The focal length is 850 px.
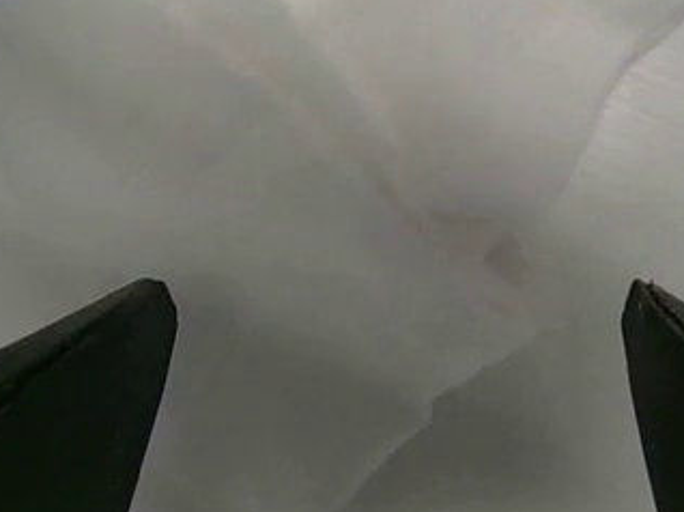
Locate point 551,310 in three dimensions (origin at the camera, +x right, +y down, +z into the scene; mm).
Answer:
(54, 14, 212)

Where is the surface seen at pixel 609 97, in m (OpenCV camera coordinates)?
(0.066, -0.039, 0.200)

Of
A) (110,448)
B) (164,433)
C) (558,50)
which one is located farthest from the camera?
(164,433)

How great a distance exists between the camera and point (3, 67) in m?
0.206

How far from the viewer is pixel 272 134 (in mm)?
206

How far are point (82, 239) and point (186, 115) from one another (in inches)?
1.57

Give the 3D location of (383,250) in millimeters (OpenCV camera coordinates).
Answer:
(11, -2, 210)

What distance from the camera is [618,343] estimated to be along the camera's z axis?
21.3cm

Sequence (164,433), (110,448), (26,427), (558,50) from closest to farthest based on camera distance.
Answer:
(26,427)
(110,448)
(558,50)
(164,433)

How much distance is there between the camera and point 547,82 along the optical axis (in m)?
0.200

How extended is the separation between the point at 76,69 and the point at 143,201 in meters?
0.035

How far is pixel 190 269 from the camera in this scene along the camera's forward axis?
213mm

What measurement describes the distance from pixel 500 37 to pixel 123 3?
0.294 ft

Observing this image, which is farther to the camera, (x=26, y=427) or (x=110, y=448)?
(x=110, y=448)

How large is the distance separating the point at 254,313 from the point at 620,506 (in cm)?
11.0

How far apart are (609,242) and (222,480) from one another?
11.6cm

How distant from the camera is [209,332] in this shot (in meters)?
0.215

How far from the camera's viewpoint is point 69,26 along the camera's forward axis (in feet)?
0.666

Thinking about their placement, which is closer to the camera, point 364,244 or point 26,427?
point 26,427

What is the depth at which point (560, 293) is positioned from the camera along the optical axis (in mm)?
211

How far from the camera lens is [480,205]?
0.207m

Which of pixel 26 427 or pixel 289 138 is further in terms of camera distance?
pixel 289 138

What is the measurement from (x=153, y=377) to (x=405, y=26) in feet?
0.336
